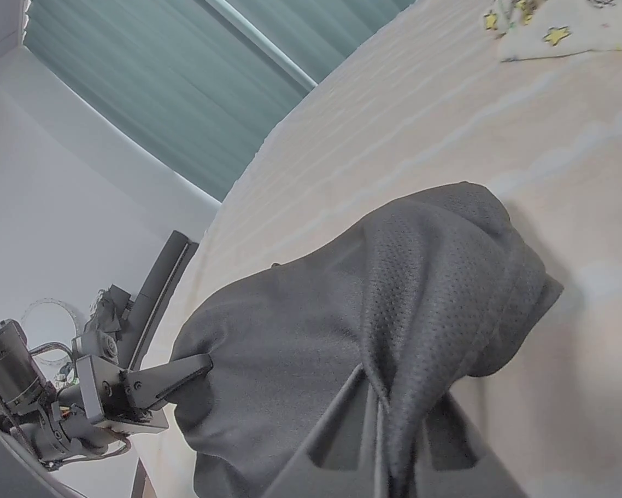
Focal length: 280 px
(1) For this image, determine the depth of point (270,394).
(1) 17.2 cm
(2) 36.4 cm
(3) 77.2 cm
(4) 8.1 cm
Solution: (1)
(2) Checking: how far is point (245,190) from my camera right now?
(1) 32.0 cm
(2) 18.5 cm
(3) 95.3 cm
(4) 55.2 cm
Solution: (3)
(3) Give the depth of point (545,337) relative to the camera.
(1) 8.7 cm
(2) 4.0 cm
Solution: (1)
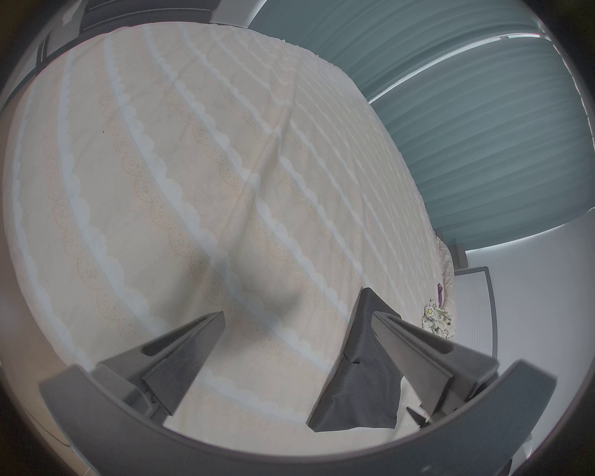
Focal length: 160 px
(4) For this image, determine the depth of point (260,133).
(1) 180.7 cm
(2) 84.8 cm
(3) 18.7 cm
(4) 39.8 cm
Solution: (3)
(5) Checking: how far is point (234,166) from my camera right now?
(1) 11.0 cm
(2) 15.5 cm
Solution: (2)
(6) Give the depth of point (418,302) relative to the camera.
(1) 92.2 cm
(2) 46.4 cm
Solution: (2)
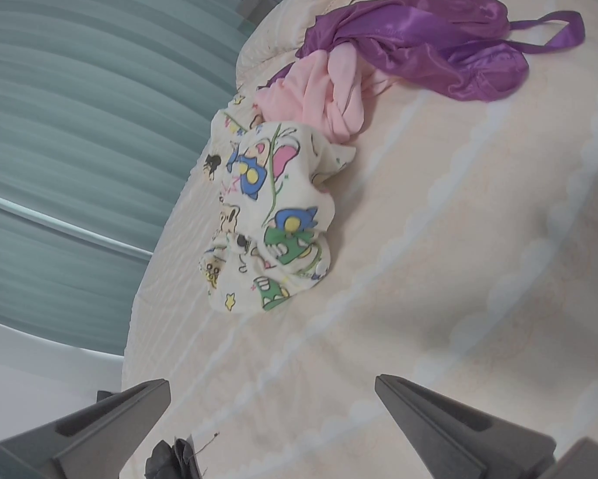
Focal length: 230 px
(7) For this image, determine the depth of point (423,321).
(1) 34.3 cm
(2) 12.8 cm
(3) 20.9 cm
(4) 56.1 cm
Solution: (2)
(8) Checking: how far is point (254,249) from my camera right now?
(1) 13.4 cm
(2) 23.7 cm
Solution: (2)
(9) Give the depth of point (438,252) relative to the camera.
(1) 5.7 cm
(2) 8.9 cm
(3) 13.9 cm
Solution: (3)
